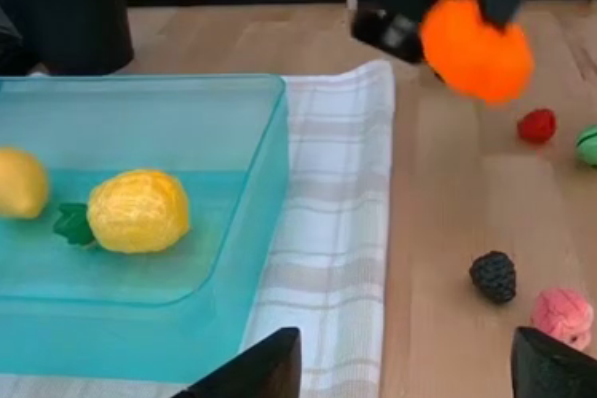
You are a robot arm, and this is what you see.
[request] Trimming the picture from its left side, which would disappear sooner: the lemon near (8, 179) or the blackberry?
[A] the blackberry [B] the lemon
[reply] [B] the lemon
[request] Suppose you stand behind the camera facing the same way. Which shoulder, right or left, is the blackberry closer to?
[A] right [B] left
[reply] [A] right
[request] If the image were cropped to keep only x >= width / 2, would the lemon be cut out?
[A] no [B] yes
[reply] [B] yes
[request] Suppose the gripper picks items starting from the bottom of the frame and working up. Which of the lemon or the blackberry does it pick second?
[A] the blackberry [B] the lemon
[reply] [B] the lemon
